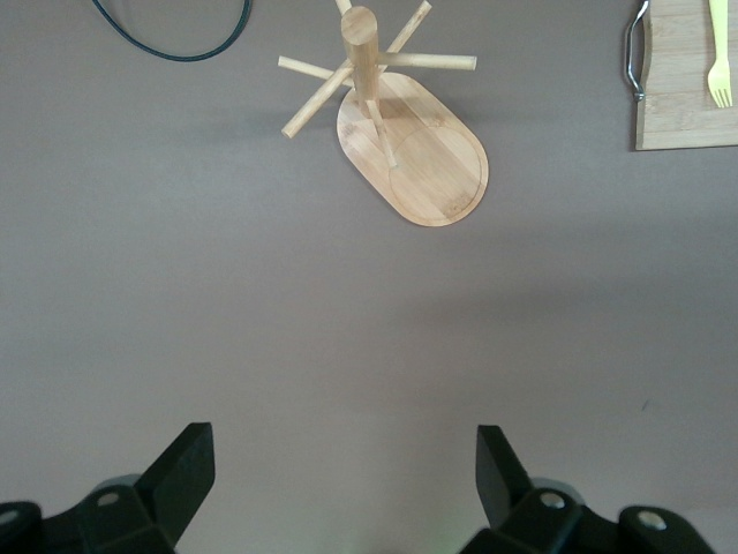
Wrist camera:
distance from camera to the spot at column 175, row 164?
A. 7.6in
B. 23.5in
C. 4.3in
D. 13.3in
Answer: B
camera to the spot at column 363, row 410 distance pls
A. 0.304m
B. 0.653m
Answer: B
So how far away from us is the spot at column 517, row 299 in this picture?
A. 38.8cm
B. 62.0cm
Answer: B
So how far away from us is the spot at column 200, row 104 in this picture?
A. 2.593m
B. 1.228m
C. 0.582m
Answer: C
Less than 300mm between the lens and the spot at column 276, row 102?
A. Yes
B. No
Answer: B
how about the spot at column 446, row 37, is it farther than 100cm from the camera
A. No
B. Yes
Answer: A
